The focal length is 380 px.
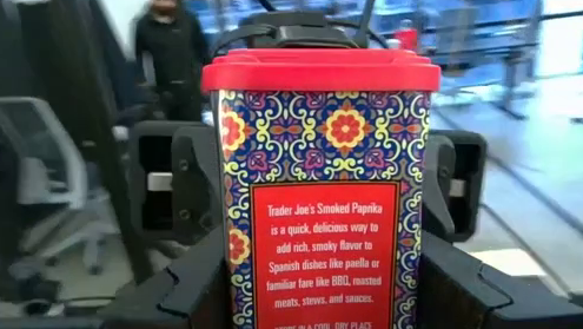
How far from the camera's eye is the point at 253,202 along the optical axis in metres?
0.075

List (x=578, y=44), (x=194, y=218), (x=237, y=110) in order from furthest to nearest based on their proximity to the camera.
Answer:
(x=578, y=44) > (x=194, y=218) > (x=237, y=110)

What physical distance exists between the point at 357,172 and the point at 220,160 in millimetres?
27

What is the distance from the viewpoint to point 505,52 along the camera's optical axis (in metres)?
4.446

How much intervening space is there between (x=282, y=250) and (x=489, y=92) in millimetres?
5197

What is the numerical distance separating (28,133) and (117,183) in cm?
268.9

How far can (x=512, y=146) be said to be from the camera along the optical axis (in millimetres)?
3714

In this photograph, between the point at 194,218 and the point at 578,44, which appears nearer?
the point at 194,218

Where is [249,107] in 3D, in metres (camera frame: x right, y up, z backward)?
(-0.008, 0.011, -0.073)

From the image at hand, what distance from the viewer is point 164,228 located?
0.642 feet

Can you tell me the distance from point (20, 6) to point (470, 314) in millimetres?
3626

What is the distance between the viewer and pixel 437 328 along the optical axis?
0.272 ft

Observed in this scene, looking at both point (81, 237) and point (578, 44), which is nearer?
point (81, 237)

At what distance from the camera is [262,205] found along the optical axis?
0.076m

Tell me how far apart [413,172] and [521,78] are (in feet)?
17.371

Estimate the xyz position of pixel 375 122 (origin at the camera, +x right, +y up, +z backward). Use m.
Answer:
(0.016, 0.008, -0.076)

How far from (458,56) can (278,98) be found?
5.013 m

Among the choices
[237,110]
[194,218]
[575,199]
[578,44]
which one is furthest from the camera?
[578,44]

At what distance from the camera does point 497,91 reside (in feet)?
15.113

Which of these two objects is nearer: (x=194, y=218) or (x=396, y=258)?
(x=396, y=258)

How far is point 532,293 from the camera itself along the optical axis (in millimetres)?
66

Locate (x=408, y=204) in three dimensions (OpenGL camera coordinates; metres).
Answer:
(0.024, -0.008, -0.080)

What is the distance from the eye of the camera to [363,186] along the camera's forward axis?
0.077 m
